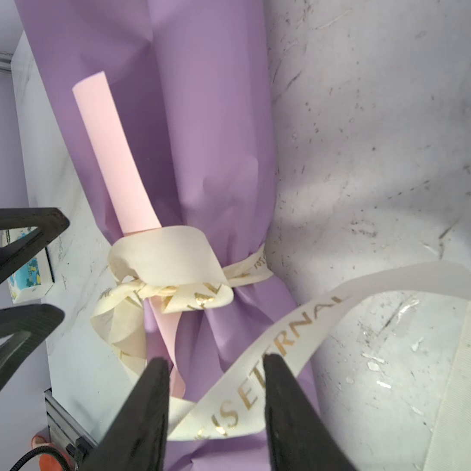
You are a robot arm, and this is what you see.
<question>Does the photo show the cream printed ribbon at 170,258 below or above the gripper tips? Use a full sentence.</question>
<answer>In the photo, the cream printed ribbon at 170,258 is above the gripper tips.</answer>
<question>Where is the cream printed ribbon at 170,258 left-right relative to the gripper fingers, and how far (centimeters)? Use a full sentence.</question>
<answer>For the fingers to line up with the cream printed ribbon at 170,258, the hand should shift 1.8 cm to the left.</answer>
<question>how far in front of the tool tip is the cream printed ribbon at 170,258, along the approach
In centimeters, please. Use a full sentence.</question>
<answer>Along the tool axis, the cream printed ribbon at 170,258 sits beyond the tool tip by 5.3 cm.</answer>
